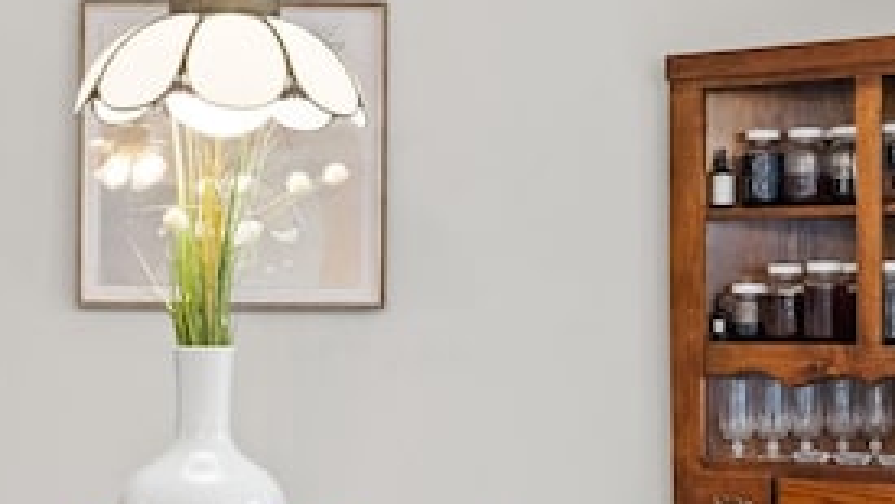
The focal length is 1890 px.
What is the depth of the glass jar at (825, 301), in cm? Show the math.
Edges: (829, 260), (827, 341)
Physical size ≈ 19.1 cm
Size in the image = √((829 − 827)² + (341 − 260)²) = 81 px
Depth = focal length × physical size / size in the image = 1890 × 19.1 / 81 = 445.7 cm
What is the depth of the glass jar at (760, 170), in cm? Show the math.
Edges: (762, 128), (762, 204)
Physical size ≈ 18.3 cm
Size in the image = 204 − 128 = 76 px
Depth = focal length × physical size / size in the image = 1890 × 18.3 / 76 = 455.1 cm
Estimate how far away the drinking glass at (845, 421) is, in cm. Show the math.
Edges: (847, 378), (848, 465)
Physical size ≈ 20.5 cm
Size in the image = √((848 − 847)² + (465 − 378)²) = 87 px
Depth = focal length × physical size / size in the image = 1890 × 20.5 / 87 = 445.3 cm
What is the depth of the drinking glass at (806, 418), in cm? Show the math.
Edges: (805, 383), (810, 463)
Physical size ≈ 19.2 cm
Size in the image = √((810 − 805)² + (463 − 383)²) = 80 px
Depth = focal length × physical size / size in the image = 1890 × 19.2 / 80 = 453.6 cm
